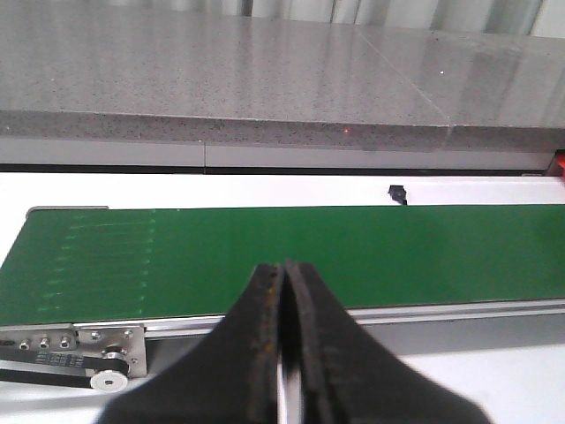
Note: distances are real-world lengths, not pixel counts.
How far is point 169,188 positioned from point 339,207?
0.258m

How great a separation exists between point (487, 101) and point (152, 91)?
0.564 metres

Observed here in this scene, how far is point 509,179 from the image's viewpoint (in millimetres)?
725

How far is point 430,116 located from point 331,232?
1.062 ft

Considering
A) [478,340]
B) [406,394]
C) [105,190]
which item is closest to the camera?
[406,394]

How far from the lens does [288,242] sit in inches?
17.61

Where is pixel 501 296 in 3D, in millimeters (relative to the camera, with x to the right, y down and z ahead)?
(202, 96, 404)

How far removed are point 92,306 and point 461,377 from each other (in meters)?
0.338

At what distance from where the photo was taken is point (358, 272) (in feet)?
1.373

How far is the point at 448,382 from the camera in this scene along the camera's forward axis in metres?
0.406

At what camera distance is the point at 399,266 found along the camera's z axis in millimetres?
429

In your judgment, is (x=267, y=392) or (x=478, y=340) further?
(x=478, y=340)

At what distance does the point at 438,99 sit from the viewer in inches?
29.43

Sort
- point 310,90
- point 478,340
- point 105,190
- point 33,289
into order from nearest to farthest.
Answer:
point 33,289, point 478,340, point 105,190, point 310,90

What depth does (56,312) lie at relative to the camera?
35.0 cm

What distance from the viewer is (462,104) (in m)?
0.736

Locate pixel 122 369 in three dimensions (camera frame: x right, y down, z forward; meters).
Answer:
(-0.128, 0.140, 0.346)

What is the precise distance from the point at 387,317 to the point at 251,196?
0.958 feet

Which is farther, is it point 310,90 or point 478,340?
point 310,90

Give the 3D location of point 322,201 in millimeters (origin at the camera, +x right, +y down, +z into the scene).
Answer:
(57, 13, 627)

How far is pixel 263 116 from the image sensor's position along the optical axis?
62.9 cm

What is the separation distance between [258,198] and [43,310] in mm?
325

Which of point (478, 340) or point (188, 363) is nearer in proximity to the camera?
point (188, 363)
